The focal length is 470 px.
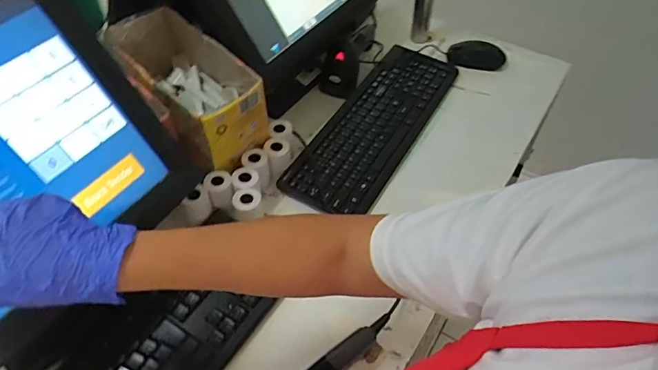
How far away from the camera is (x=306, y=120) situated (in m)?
0.868

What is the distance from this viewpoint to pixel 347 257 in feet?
1.308

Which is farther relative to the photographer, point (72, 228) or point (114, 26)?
point (114, 26)

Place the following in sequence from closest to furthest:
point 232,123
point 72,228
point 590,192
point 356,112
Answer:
point 590,192 → point 72,228 → point 232,123 → point 356,112

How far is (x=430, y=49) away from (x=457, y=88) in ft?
0.377

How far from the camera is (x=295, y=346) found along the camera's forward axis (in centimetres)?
56.0

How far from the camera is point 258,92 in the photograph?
0.633m

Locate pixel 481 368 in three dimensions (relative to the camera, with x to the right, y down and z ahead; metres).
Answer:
(0.082, 0.099, 0.255)

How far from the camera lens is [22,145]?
0.457 meters

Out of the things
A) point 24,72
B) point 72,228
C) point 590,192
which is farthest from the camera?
point 24,72

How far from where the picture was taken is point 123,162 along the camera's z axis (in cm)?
52.0

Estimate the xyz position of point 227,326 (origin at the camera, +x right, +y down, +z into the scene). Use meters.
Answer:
(-0.122, 0.170, 0.568)

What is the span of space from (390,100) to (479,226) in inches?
22.00

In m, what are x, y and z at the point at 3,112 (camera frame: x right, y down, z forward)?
(-0.308, -0.068, 0.446)

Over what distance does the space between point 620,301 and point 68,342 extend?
547 mm

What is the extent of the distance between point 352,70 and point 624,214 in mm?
684

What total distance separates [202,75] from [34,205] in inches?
17.66

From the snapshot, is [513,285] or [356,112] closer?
[513,285]

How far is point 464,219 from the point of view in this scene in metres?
0.319

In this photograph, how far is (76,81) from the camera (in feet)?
1.605

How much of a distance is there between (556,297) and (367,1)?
0.745 metres

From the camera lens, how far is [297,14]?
38.91 inches

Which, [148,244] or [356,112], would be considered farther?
[356,112]
